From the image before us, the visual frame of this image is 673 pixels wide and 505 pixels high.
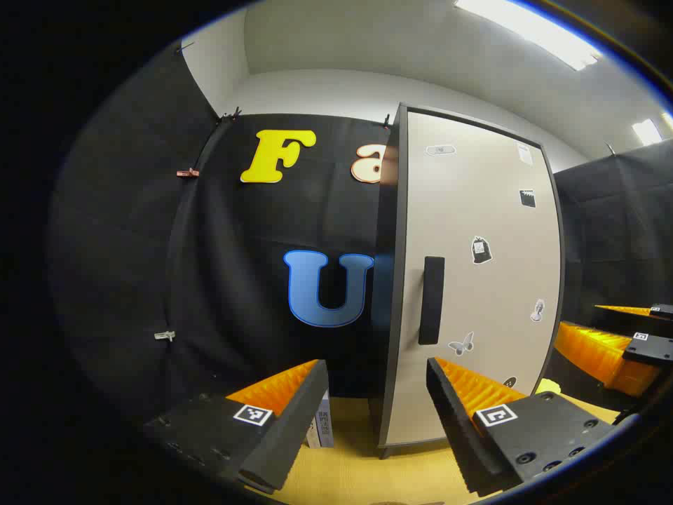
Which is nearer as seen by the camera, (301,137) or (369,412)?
(369,412)

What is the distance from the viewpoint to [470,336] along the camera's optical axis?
0.975 ft

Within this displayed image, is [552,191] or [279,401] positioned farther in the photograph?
[552,191]

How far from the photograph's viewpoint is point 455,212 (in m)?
0.324

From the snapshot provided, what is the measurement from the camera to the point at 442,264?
29.0 cm

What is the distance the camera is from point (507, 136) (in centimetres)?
33.7

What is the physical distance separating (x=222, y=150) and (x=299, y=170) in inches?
15.73

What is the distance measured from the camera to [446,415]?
0.075m

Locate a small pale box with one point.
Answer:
(320, 428)

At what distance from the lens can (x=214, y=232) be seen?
75.7 cm

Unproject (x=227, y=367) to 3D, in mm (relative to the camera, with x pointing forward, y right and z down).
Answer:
(715, -464, 510)

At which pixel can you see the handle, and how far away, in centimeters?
[431,300], 28.7 centimeters

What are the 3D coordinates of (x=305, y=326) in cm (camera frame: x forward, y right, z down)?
(75.3, -11.8, 29.4)

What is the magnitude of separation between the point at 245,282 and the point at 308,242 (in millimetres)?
284

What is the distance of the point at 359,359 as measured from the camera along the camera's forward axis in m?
0.739

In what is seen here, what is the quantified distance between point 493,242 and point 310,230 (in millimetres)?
617

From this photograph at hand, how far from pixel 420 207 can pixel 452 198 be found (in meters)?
0.063

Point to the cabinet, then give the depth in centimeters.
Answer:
[470,280], 30.8 centimeters

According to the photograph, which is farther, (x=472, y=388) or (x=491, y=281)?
(x=491, y=281)

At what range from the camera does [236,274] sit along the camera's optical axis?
0.758 metres
